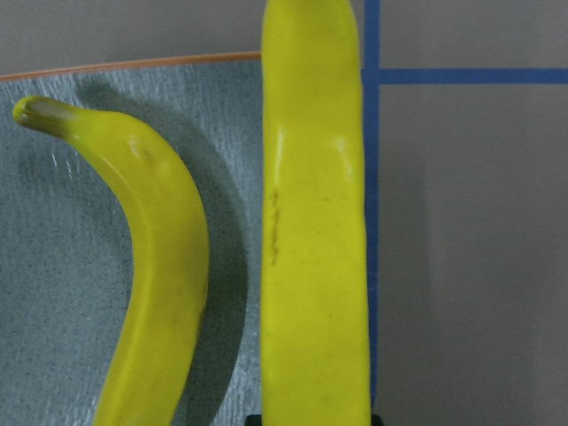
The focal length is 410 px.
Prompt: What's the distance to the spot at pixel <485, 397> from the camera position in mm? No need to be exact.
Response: Approximately 261 millimeters.

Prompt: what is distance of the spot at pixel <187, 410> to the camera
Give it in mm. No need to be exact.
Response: Roughly 229 millimeters.

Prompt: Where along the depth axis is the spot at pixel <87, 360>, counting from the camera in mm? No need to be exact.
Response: I'd estimate 233 millimeters.

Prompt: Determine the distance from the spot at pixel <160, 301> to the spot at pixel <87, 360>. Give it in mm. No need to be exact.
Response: Roughly 69 millimeters.

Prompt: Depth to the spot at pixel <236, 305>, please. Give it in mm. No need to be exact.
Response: Somewhere near 235 millimeters.

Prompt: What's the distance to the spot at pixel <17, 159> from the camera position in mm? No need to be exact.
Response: That's 232 millimeters.

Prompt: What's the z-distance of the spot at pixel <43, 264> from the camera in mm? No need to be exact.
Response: Approximately 234 millimeters.

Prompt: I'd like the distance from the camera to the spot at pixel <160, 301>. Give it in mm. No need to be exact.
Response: Looks like 206 millimeters.

